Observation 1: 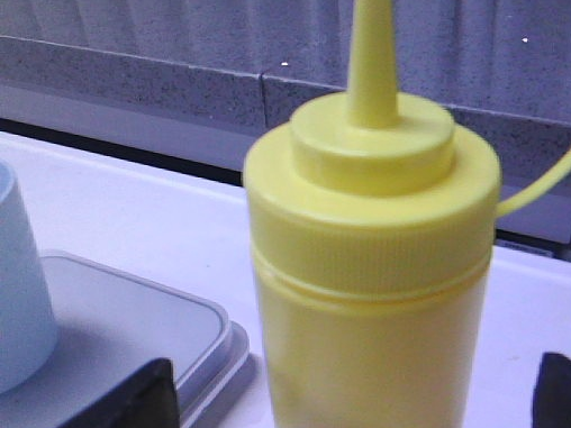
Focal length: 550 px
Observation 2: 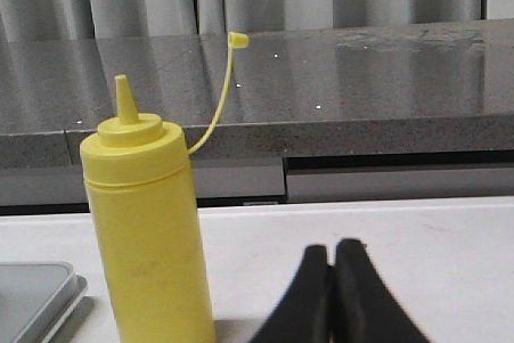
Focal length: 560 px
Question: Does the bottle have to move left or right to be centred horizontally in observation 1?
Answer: left

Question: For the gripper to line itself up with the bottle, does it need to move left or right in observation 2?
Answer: left

